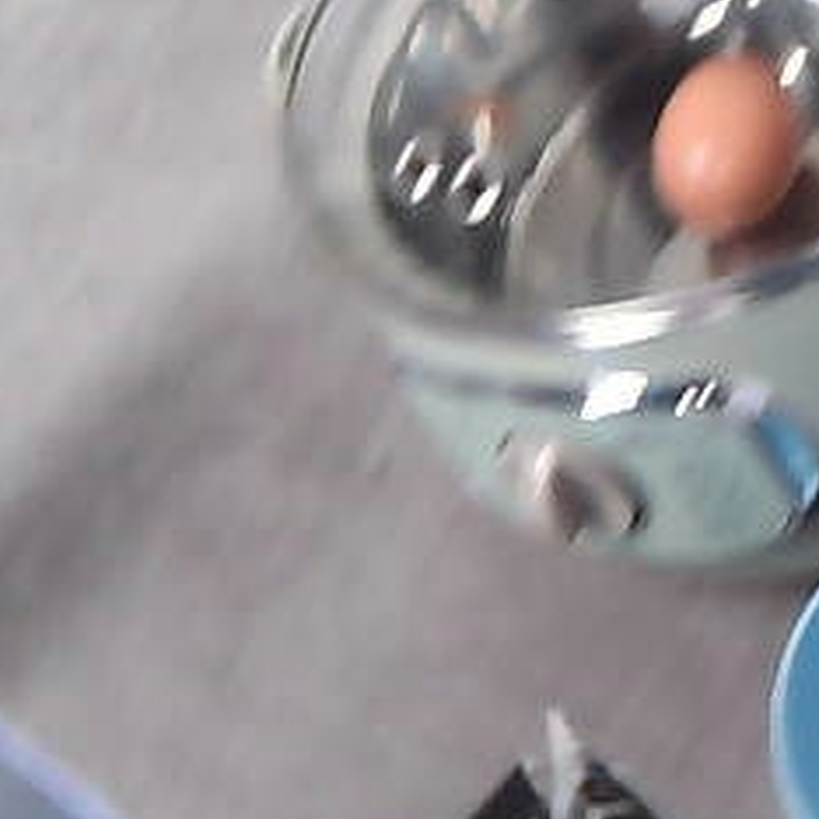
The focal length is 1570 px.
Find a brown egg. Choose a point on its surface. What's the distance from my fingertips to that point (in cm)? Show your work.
Where the fingertips would meet: at (562, 800), depth ≈ 13.4 cm
Brown egg: at (726, 141), depth ≈ 45.1 cm
Forward = object depth - fingertip depth = 45.1 - 13.4 = 31.7 cm
Right of the fingertips ≈ 4.7 cm
Down from the fingertips ≈ -12.7 cm
Distance = √(forward² + right² + down²) = √(31.7² + 4.7² + (-12.7)²) = 34.5 cm
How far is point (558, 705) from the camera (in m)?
0.476
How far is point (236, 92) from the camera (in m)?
0.731
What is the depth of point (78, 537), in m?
0.610
